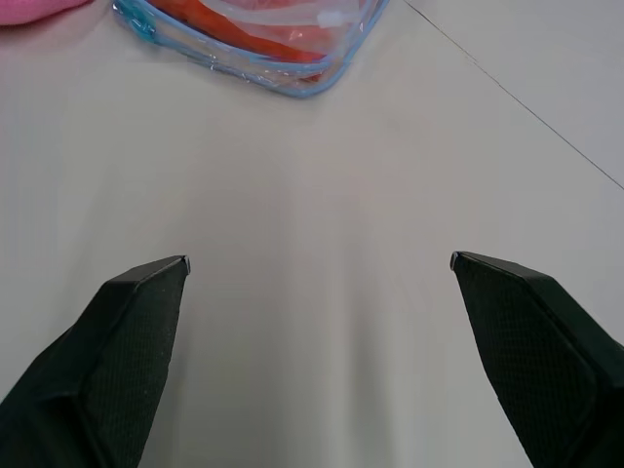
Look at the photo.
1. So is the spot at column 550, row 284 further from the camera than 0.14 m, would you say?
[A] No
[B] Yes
A
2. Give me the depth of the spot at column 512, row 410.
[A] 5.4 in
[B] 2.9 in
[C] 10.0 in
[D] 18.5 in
B
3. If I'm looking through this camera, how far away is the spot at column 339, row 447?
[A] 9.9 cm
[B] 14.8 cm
B
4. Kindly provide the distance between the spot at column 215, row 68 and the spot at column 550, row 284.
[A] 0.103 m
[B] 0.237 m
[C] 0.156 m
B
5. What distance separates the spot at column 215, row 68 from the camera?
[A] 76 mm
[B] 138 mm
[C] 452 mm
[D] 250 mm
D
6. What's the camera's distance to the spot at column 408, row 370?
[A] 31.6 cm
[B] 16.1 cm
B
